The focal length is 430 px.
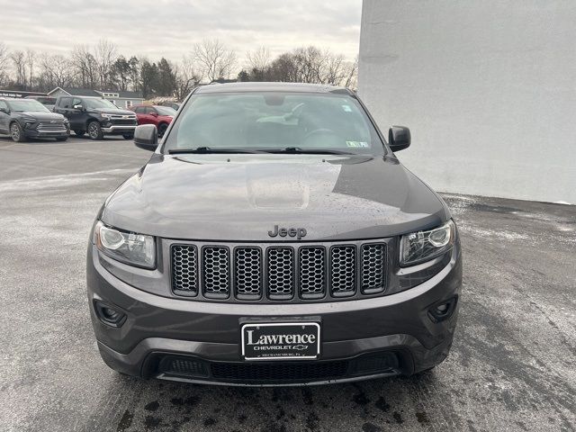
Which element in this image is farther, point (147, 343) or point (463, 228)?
point (463, 228)

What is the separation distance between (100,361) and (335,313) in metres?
1.67

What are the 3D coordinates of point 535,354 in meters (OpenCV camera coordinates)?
(1.64, 0.92, 2.86)

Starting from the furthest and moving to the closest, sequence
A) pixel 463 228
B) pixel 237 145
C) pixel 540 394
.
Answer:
pixel 463 228 > pixel 237 145 > pixel 540 394

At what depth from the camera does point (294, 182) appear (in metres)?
2.27

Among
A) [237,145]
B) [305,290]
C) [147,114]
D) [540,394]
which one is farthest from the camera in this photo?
[147,114]

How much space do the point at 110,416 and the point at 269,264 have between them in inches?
47.1

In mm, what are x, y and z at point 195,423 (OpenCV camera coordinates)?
(-460, 1034, 2143)

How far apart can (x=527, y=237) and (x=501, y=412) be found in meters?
4.23

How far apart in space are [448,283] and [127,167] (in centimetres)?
1076

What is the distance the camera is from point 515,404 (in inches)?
91.4

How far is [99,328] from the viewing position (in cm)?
205

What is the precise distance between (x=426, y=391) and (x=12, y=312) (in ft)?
9.96

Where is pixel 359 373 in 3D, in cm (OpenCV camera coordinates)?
(33, 72, 195)

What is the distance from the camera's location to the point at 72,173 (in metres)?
10.4

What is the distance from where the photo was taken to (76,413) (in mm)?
2199

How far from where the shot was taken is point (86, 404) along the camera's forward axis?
227cm

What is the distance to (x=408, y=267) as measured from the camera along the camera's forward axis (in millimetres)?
1973

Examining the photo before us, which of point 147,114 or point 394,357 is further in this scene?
point 147,114

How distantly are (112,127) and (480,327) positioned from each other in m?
19.1

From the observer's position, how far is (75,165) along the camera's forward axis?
1173 centimetres

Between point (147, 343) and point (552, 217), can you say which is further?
point (552, 217)

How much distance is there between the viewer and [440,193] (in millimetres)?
8984
